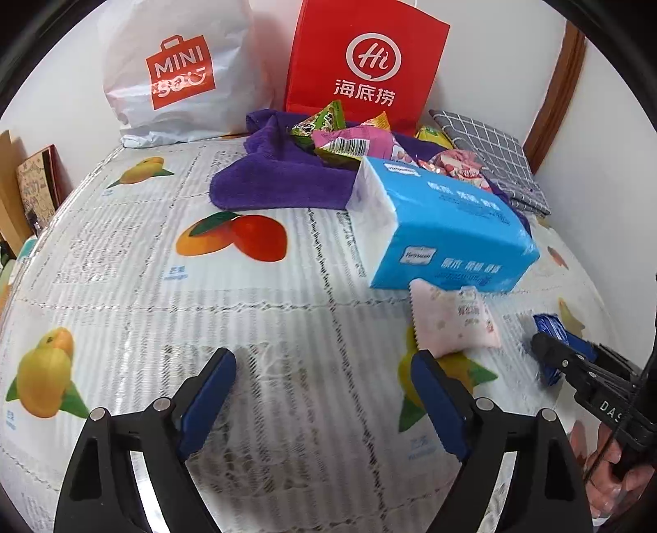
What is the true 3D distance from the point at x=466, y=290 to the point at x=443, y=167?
The straight-line distance between the point at x=466, y=290 and the point at x=443, y=167 is 0.203 m.
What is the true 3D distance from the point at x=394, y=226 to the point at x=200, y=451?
The straight-line distance between the point at x=394, y=226 and the point at x=200, y=451 is 0.148 m.
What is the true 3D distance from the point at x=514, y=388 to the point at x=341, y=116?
The straight-line distance between the point at x=514, y=388 and the point at x=341, y=116 is 0.343 m.
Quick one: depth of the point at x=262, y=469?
Along the camera's viewing axis, the point at x=262, y=469 is 0.085 m out.
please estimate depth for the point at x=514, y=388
The depth at the point at x=514, y=388 is 0.131 m.
